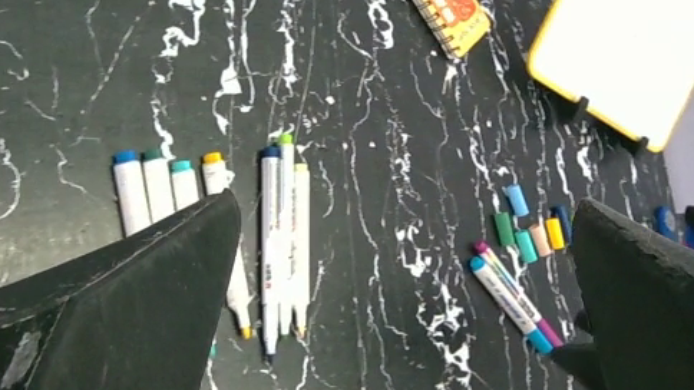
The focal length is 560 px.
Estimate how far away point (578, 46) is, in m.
0.60
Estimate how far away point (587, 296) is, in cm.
13.6
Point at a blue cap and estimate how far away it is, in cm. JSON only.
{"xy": [515, 195], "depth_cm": 54.3}
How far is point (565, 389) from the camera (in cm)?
53.4
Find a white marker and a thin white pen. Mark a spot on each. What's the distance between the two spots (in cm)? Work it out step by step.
White marker: pixel (126, 167), depth ~ 30.5 cm
Thin white pen: pixel (273, 245), depth ~ 35.2 cm
Gap in the image plane ~ 8.6 cm
Depth gap = 35.2 - 30.5 = 4.7 cm
Total distance = sqrt(gap in the image plane**2 + depth gap**2) = sqrt(8.6**2 + 4.7**2) = 9.8 cm
